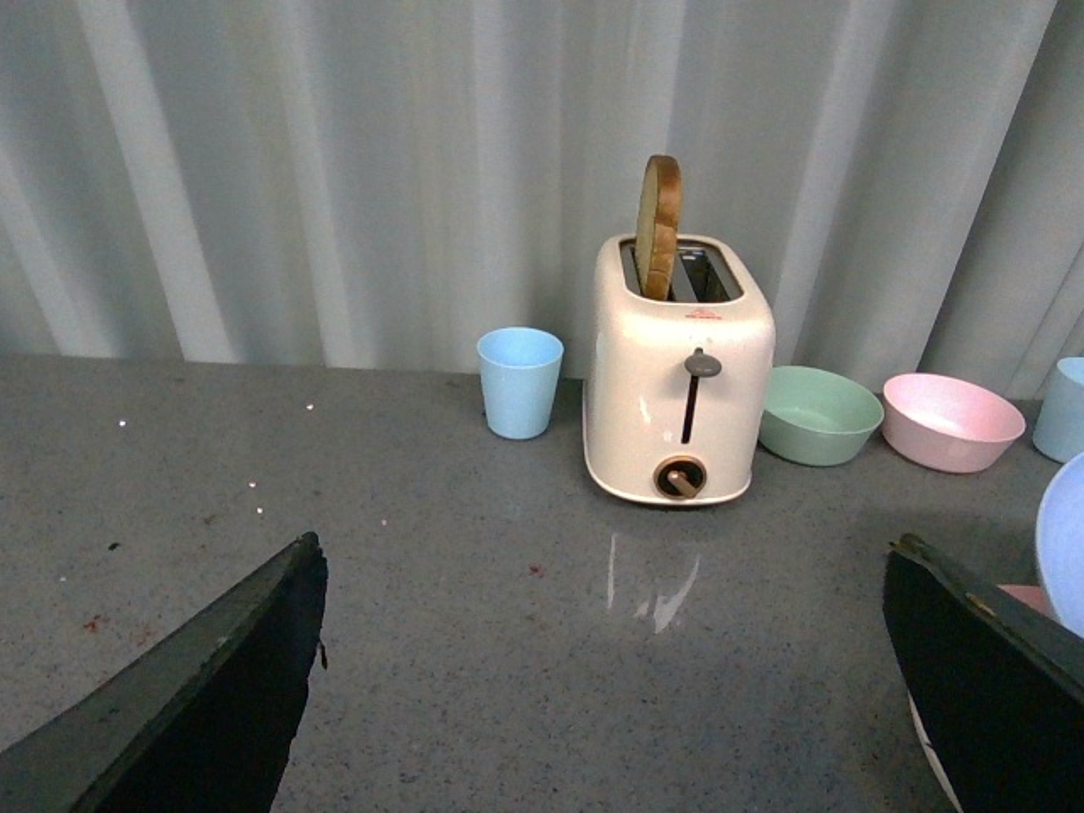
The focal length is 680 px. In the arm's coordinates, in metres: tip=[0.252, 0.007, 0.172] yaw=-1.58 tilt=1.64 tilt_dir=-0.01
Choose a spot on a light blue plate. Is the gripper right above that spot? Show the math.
Light blue plate: pixel (1059, 529)
Spot straight below the gripper: below the image
Error right in the image ≈ 0.265 m
Error up in the image ≈ 0.205 m
Image right, in the arm's axes = (cos(yaw), sin(yaw)) = (cos(-1.58), sin(-1.58)) = (-0.009, -1.000)
Image up, in the arm's axes = (-sin(yaw), cos(yaw)) = (1.000, -0.009)
Move = error right * image right + error up * image up = 0.265 * (-0.009, -1.000) + 0.205 * (1.000, -0.009) = (0.203, -0.267) m
Goal = tip + move = (0.252, 0.007) + (0.203, -0.267) = (0.455, -0.260) m
Length of the move = sqrt(0.203^2 + (-0.267)^2) = 0.335 m
Lined up (within 0.02 m)? 0.335 >= 0.02, so no
